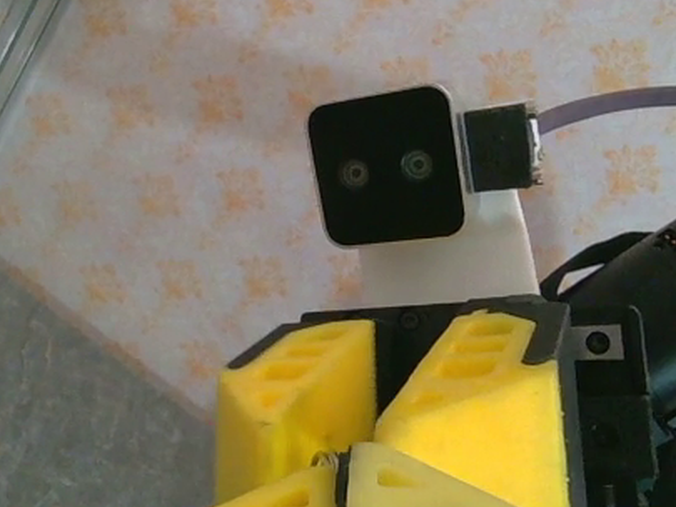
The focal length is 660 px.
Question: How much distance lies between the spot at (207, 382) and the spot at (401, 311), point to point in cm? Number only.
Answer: 60.6

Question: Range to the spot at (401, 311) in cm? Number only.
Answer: 17.8

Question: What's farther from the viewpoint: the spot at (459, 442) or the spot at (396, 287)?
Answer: spot at (396, 287)

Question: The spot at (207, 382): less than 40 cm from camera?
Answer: no

